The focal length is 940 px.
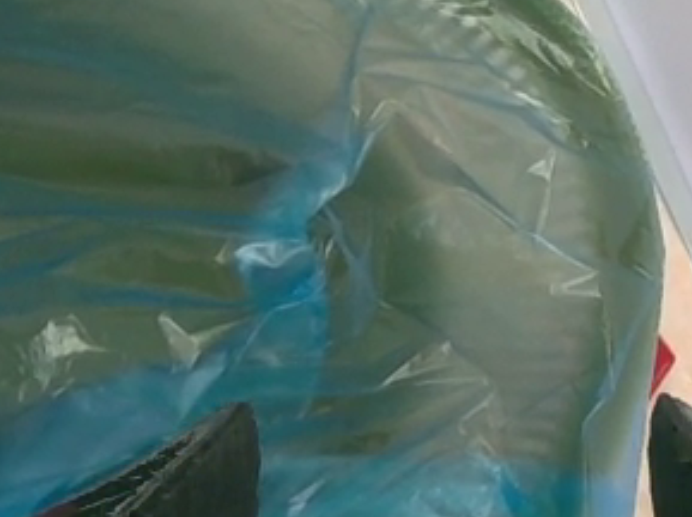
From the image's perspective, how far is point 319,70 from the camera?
0.188m

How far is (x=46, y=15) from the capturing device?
0.607 feet

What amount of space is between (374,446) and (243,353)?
0.039 m

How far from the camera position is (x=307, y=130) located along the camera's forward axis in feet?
0.621

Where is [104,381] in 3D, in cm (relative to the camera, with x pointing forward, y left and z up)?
(18.2, 4.4, -2.3)

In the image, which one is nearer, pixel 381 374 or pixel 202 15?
pixel 202 15

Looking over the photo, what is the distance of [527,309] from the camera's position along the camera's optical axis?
21.3 cm

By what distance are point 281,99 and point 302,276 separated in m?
0.035

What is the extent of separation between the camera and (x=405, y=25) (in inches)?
7.53

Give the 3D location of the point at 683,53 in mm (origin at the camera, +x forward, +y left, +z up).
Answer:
(565, -209, 128)

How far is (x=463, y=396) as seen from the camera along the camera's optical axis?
217mm

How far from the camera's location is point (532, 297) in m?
0.213

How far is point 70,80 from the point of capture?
0.189 m

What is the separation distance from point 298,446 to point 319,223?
0.046 meters

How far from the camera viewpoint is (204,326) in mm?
185

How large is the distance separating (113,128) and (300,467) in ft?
0.253

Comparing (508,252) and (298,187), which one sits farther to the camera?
(508,252)

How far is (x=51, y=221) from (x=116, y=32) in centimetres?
3.8

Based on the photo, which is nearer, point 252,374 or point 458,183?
point 252,374

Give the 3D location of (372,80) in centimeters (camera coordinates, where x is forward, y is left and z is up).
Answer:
(19.0, -0.6, 3.5)

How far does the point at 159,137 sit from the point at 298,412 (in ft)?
0.200
